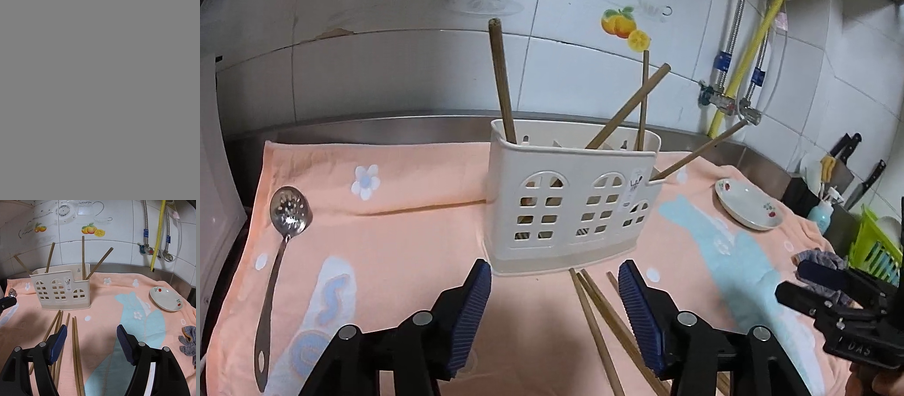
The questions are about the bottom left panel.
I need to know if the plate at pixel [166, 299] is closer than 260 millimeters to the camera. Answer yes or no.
no
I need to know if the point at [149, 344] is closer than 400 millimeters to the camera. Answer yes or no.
yes
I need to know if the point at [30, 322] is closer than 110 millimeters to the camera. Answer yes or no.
no
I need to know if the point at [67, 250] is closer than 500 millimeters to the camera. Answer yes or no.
yes
